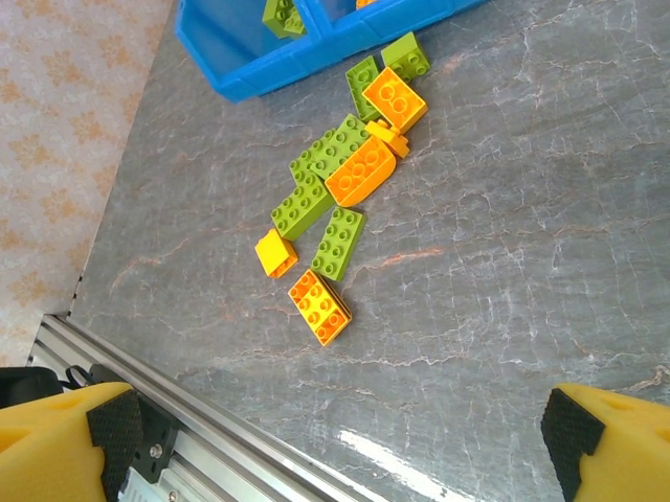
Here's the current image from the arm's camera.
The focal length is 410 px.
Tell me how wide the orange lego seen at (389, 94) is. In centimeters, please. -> 3.1
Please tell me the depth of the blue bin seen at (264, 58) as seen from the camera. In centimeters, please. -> 41.7
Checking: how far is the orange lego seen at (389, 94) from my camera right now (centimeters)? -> 35.3
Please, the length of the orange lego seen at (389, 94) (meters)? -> 0.051
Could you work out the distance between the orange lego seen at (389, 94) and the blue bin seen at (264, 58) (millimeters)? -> 150
